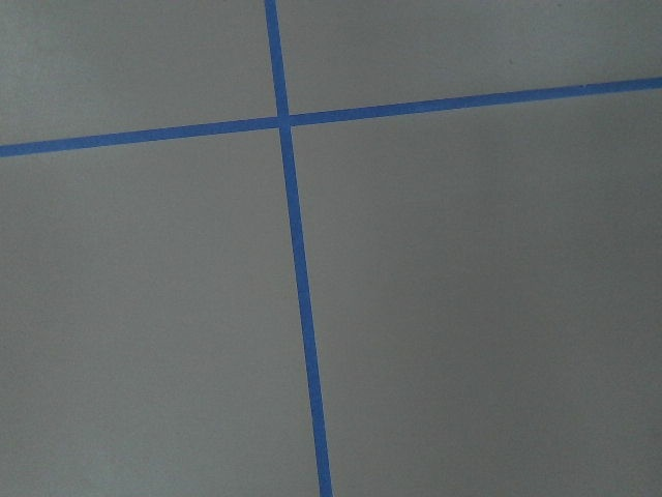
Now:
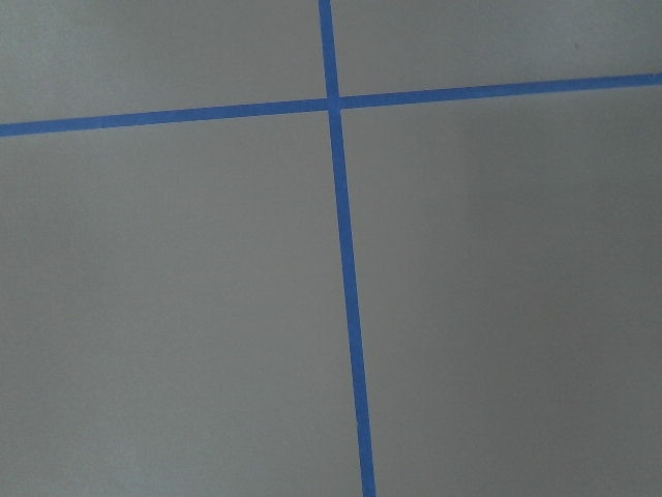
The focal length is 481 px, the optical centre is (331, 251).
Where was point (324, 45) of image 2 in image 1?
[273, 66]
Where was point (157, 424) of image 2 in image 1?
[126, 426]
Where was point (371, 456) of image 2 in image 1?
[327, 449]
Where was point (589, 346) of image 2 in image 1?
[526, 341]
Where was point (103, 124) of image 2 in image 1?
[67, 146]
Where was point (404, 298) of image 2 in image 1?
[354, 302]
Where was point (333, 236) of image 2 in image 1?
[286, 246]
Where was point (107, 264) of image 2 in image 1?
[74, 278]
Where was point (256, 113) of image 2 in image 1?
[211, 132]
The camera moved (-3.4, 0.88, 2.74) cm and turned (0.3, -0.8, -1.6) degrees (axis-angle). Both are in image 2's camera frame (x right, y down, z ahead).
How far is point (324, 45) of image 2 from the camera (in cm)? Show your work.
Match in image 1: (273, 66)
Lens distortion: small
Without the rotation = (273, 66) rotated by (-0.3, 0.8, 1.6) degrees = (285, 68)
Disparity in x = 285 − 324 = -39 px
Pixels from centre = 285 − 331 = -46 px
Depth = (focal length × move right − pixels from centre × move ahead) ÷ disparity = (481 × (-3.4) − (-46) × 2.74) ÷ (-39) = (-1635.4 − (-126.04)) ÷ (-39) = -1509.36 ÷ (-39) = 38.7 cm
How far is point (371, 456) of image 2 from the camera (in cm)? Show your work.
Match in image 1: (327, 449)
Lens distortion: small
Without the rotation = (327, 449) rotated by (-0.3, 0.8, 1.6) degrees = (328, 452)
Disparity in x = 328 − 371 = -43 px
Pixels from centre = 328 − 331 = -3 px
Depth = (focal length × move right − pixels from centre × move ahead) ÷ disparity = (481 × (-3.4) − (-3) × 2.74) ÷ (-43) = (-1635.4 − (-8.22)) ÷ (-43) = -1627.18 ÷ (-43) = 37.8 cm
